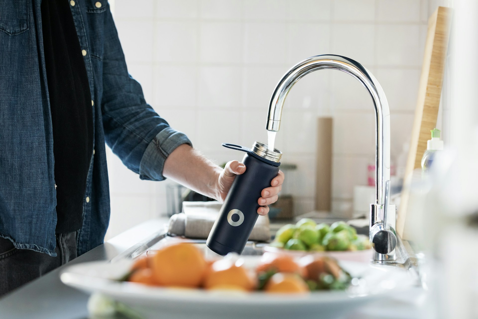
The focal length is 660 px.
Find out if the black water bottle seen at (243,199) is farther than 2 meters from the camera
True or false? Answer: False
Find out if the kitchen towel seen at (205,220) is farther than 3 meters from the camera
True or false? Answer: False
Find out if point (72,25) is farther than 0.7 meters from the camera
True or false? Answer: True
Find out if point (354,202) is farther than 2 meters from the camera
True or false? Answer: True
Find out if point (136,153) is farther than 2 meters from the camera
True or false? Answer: False
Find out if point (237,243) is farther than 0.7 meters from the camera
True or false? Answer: True
